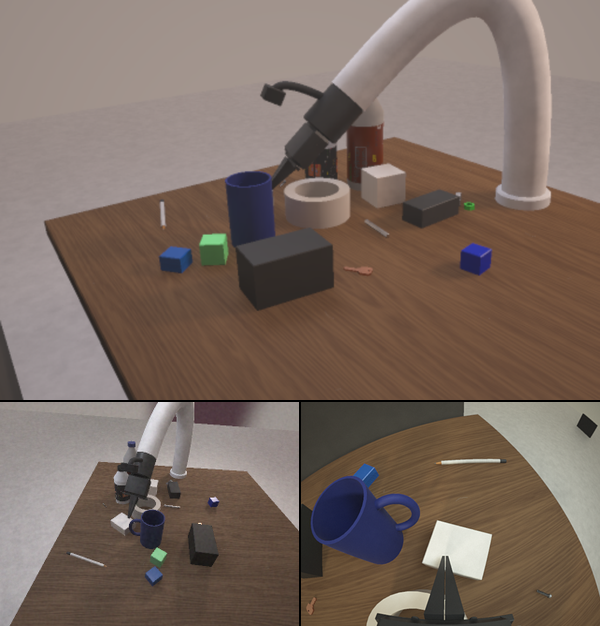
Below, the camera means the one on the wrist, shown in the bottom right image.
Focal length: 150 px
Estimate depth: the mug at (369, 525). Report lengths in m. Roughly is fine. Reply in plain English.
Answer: Relative to the camera, the mug at (369, 525) sits at a depth of 0.11 m.
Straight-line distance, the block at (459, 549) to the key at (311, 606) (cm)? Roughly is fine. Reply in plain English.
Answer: The segment joining the block at (459, 549) and the key at (311, 606) has a length of 28 cm.
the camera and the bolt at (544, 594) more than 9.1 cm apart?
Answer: Yep.
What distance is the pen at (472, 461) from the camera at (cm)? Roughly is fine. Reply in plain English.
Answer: Along the camera's viewing axis, the pen at (472, 461) is 25 cm out.
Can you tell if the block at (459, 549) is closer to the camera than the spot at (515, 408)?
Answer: Yep.
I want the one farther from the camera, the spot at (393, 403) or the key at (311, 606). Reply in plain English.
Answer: Between the spot at (393, 403) and the key at (311, 606), the greater distance from the camera belongs to the spot at (393, 403).
